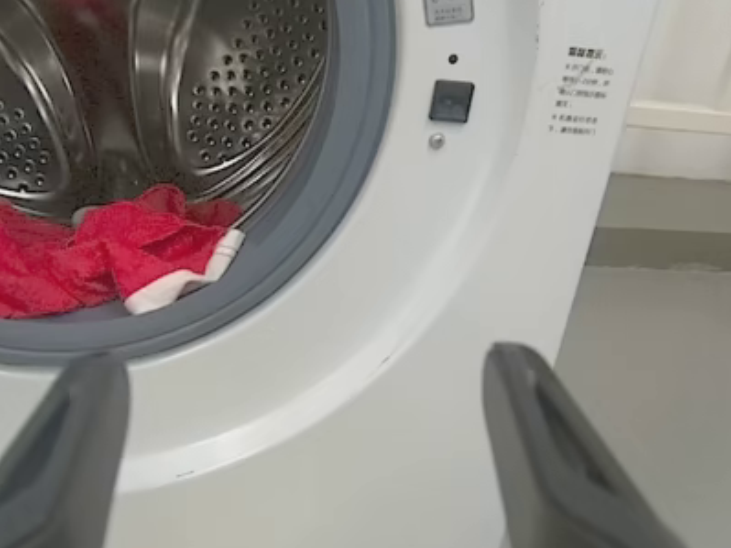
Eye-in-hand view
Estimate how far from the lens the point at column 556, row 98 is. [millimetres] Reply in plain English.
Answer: Looking through the camera, the point at column 556, row 98 is about 432 millimetres away.
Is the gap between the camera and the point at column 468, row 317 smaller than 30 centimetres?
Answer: No
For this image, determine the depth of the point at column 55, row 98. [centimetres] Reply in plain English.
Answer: From the lens, the point at column 55, row 98 is about 71.7 centimetres away.
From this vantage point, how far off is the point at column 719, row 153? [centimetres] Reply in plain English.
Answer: In camera coordinates, the point at column 719, row 153 has a depth of 147.6 centimetres.
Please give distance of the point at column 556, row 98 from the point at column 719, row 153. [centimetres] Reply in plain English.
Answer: Measured point to point, the point at column 556, row 98 and the point at column 719, row 153 are 115.9 centimetres apart.
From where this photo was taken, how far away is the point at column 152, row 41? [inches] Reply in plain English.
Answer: The point at column 152, row 41 lies at roughly 27.6 inches from the camera.
